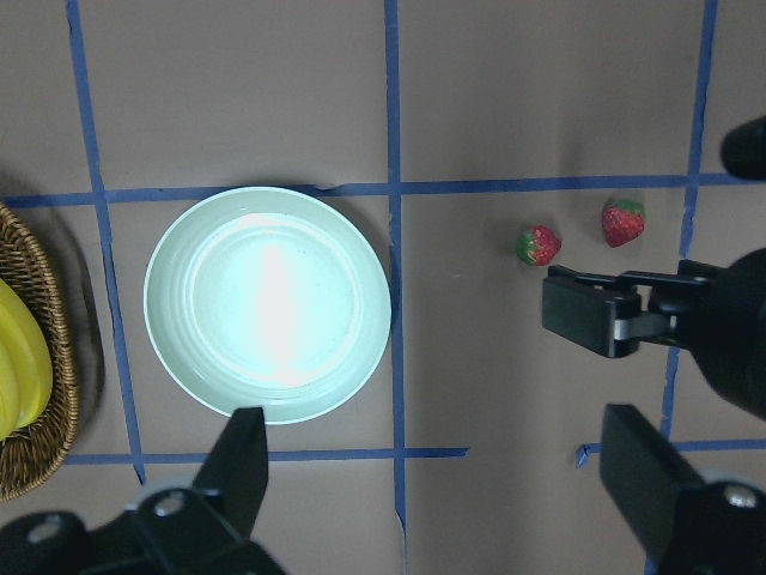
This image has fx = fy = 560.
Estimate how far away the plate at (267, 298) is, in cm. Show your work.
Real size ≈ 19.7 cm
Edges: (145, 279), (389, 329)
Apparent size = √((389 - 145)² + (329 - 279)²) = 249 px
Distance = focal length · real size / apparent size = 560 · 19.7 / 249 = 44.3 cm
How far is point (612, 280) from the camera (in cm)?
30.3
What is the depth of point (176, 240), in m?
0.44
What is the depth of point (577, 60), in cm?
42.5
